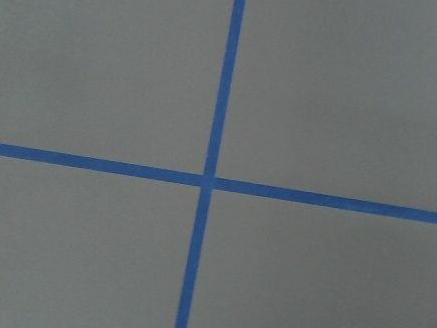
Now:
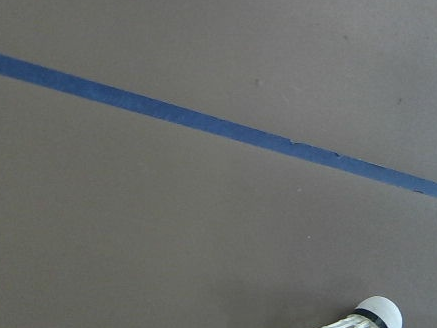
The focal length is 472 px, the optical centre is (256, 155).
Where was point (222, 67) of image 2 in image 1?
[427, 175]
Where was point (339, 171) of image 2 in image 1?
out of view
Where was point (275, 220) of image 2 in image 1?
out of view
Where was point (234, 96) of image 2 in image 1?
out of view
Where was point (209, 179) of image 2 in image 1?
[424, 253]
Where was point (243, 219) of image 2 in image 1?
out of view
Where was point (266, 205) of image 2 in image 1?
out of view
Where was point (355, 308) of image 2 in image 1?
out of view
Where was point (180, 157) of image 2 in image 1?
[404, 240]
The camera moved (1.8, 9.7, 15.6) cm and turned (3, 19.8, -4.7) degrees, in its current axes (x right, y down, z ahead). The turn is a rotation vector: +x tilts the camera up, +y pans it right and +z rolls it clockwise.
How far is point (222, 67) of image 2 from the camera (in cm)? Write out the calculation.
Match in image 1: (427, 175)
Lens distortion: small
With the camera's turn undone = (427, 175) rotated by (-3, -19.8, 4.7) degrees = (254, 205)
Disparity in y = 205 - 67 = 138 px
Pixels from centre = 205 - 155 = 50 px
Depth = (focal length · move down - pixels from centre · move ahead) / disparity = (472 · 9.7 - 50 · 15.6) / 138 = (4578.4 - 780) / 138 = 3798.4 / 138 = 27.5 cm
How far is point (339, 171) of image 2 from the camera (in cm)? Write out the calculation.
Match in image 1: out of view, so can't triangulate
Depth by eye ≈ 29.9 cm
